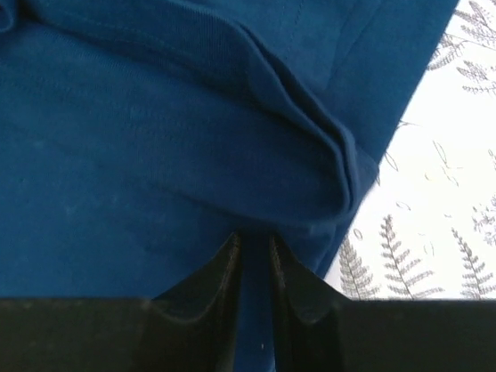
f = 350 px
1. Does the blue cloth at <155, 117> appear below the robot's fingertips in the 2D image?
No
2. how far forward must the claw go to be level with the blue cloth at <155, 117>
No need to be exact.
Roughly 0.02 m
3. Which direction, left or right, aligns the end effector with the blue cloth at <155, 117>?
Left
